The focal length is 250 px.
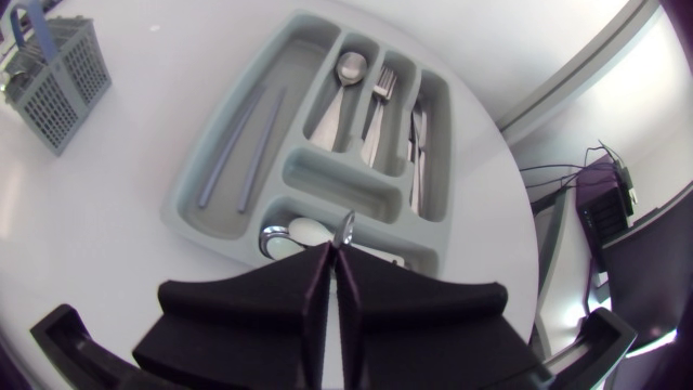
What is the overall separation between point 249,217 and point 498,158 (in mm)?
470

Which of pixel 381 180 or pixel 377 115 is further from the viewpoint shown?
pixel 377 115

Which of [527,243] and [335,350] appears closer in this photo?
[335,350]

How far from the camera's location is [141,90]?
0.796 ft

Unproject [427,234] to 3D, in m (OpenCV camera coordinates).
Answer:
(0.097, 0.056, 0.247)

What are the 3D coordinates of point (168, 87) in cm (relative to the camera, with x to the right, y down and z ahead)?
(-22.8, -12.9, 25.9)

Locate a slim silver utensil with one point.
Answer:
(345, 226)

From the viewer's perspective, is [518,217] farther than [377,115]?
Yes

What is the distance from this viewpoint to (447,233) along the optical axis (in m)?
0.254

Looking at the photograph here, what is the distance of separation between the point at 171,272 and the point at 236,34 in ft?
1.203

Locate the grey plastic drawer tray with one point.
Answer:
(337, 181)

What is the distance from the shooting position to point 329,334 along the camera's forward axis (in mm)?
210

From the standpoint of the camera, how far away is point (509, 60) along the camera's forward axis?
1.713 ft

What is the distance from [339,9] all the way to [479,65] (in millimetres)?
430

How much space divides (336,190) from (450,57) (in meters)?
0.584

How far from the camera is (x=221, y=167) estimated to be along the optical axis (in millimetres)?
244

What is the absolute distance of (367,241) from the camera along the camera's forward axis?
0.251 meters

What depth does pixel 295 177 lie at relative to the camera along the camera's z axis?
248 mm

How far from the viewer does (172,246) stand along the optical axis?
0.646 feet
